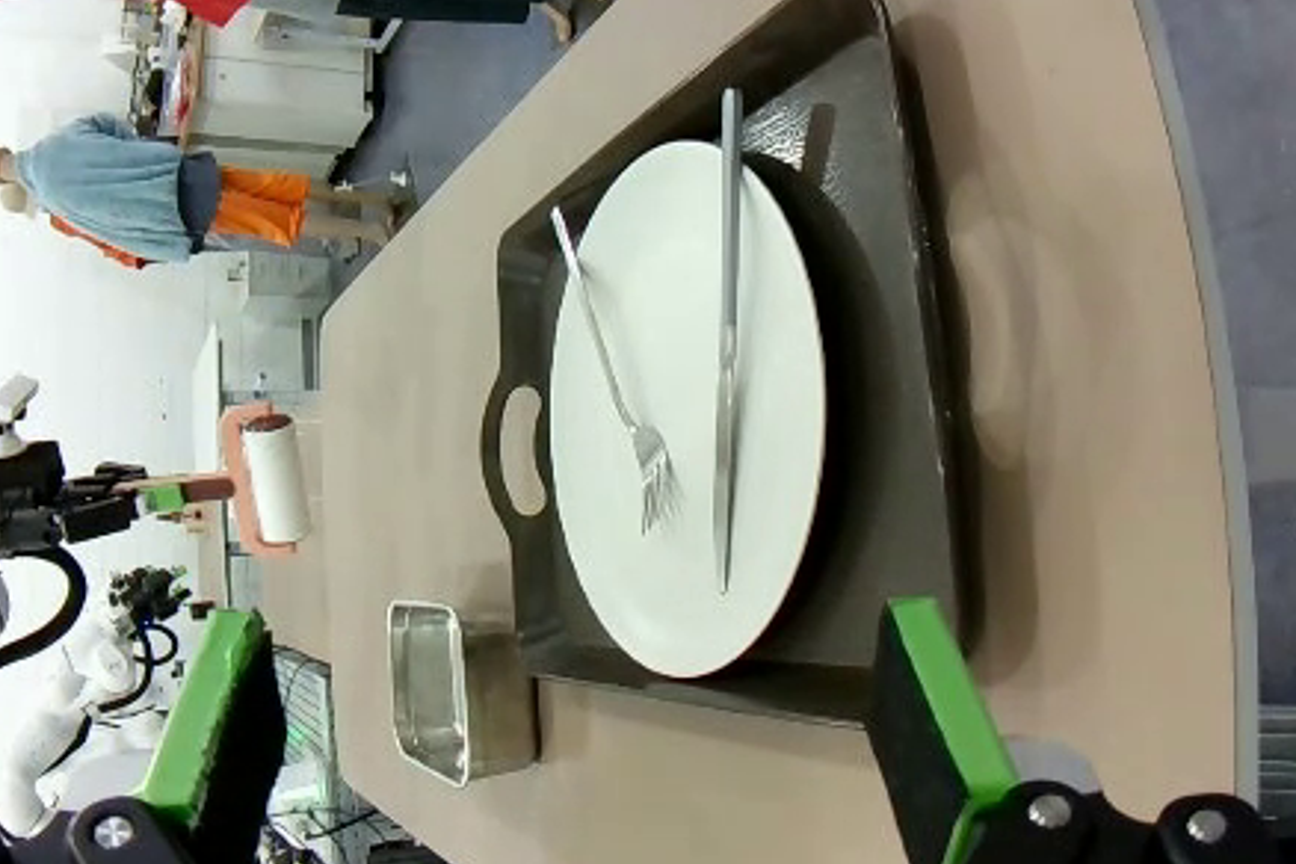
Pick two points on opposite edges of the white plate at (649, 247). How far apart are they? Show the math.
Physical span: about 25.4 cm
Edges: (687, 143), (687, 676)
Span in the image = 676 - 143 = 533 px
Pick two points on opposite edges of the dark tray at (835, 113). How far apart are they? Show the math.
Physical span: about 29.2 cm
Edges: (693, 74), (741, 709)
Span in the image = sqrt((741 - 693)^2 + (709 - 74)^2) = 637 px
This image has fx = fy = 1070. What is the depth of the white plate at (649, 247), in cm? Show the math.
Depth = focal length * physical span / span in the image = 1070 * 25.4 / 533 = 51.0 cm
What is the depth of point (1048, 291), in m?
0.339
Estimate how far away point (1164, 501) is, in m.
0.292
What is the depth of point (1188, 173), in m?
0.293
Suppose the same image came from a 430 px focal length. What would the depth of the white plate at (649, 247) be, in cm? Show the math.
Depth = focal length * physical span / span in the image = 430 * 25.4 / 533 = 20.5 cm
